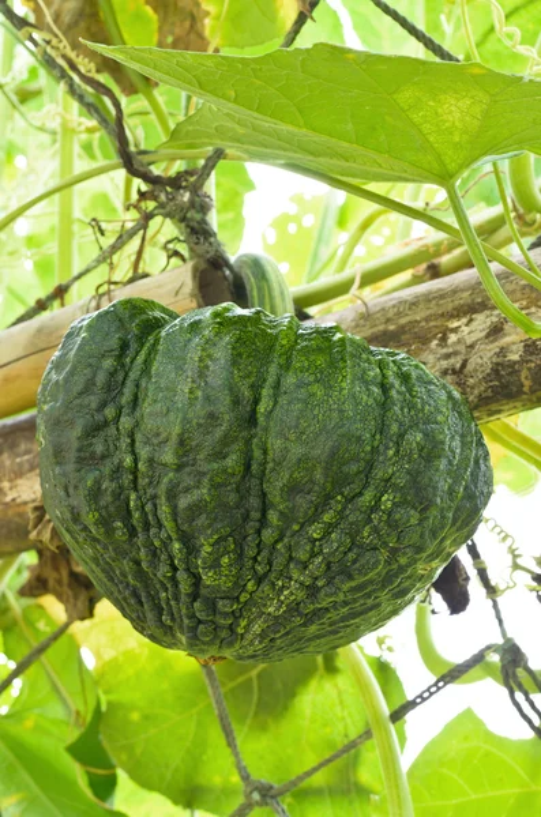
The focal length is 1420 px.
Operator: Determine whether the green pumpkin is located at a distance greater than 90cm from the camera.
Robot: Nope.
Operator: Quick one: depth of the point at (421, 554)? Measure in centimetres. Tell me briefly.
Robot: The depth of the point at (421, 554) is 63.7cm.
Operator: How far is the point at (303, 101) to the green pumpkin located at (251, 474)? Measure in centimetres. Answer in a sentence.
Robot: The direct distance between the point at (303, 101) and the green pumpkin located at (251, 474) works out to 16.6cm.
Operator: Give the depth of the point at (184, 342) relative to the camera. Measure in centimetres. Tell me briefly.
Robot: The point at (184, 342) sits 64.0cm from the camera.
Operator: distance from camera to the point at (303, 101)? Measure in centimetres. Tell me briefly.
Robot: The point at (303, 101) lies at roughly 62.7cm from the camera.
Operator: dist the point at (184, 342) to the point at (421, 554)? Measure in centimetres. Answer in a sentence.
Robot: In the real scene, the point at (184, 342) and the point at (421, 554) are separated by 14.3cm, point to point.
Operator: If I'm looking through this camera, how far away is the point at (510, 142)? Measure in centimetres. Tell me briefly.
Robot: From the lens, the point at (510, 142) is about 62.6cm away.
